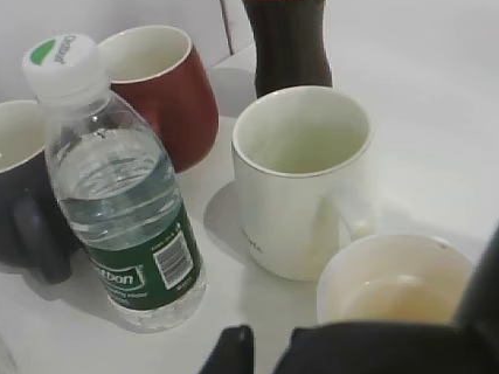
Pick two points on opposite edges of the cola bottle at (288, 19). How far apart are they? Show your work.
Real size ≈ 5.0 cm
Opposite edges: (252, 25), (322, 15)
Apparent size = √((322 − 252)² + (25 − 15)²) = 71 px
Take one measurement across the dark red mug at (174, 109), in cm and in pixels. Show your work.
Real size ≈ 11.1 cm
Opposite edges: (134, 28), (200, 161)
Apparent size = √((200 − 134)² + (161 − 28)²) = 148 px
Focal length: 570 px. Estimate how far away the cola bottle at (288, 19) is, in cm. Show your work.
Depth = focal length × real size / apparent size = 570 × 5.0 / 71 = 40.1 cm
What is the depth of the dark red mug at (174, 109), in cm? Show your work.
Depth = focal length × real size / apparent size = 570 × 11.1 / 148 = 42.8 cm
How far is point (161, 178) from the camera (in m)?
0.283
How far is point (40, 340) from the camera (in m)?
0.351
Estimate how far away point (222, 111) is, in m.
0.503
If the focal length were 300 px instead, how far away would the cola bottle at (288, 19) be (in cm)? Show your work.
Depth = focal length × real size / apparent size = 300 × 5.0 / 71 = 21.1 cm
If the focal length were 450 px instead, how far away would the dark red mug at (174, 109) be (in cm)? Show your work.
Depth = focal length × real size / apparent size = 450 × 11.1 / 148 = 33.8 cm
